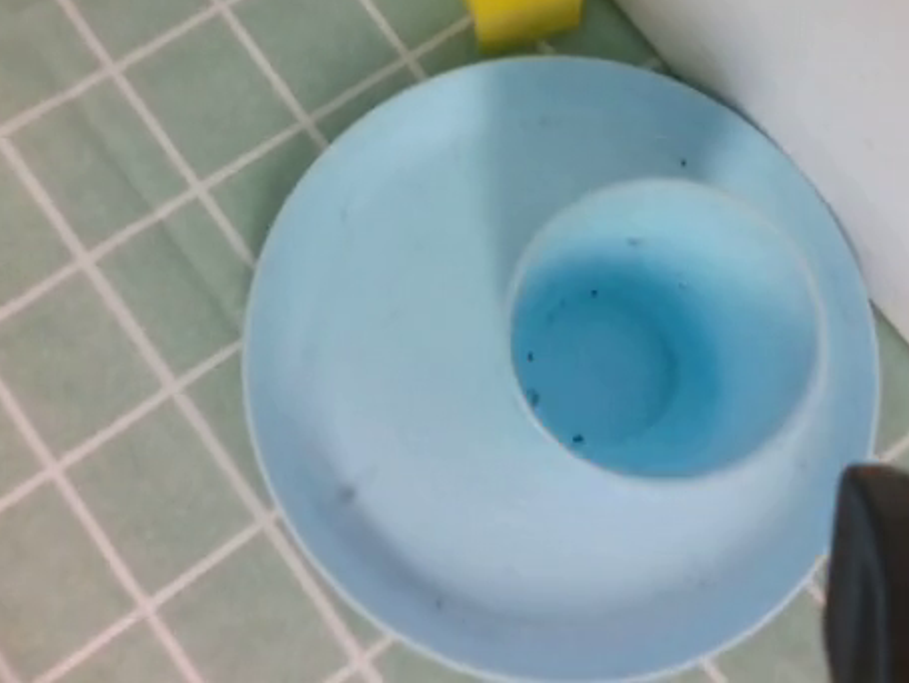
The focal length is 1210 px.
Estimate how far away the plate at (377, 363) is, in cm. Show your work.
True size: about 19.9 cm
Opposite edges: (243, 369), (877, 369)
Size in the image = 877 - 243 = 634 px
Distance = focal length * true size / size in the image = 1210 * 19.9 / 634 = 38.0 cm
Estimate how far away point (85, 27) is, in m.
0.41
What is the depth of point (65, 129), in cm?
39.7
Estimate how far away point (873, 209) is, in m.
0.36
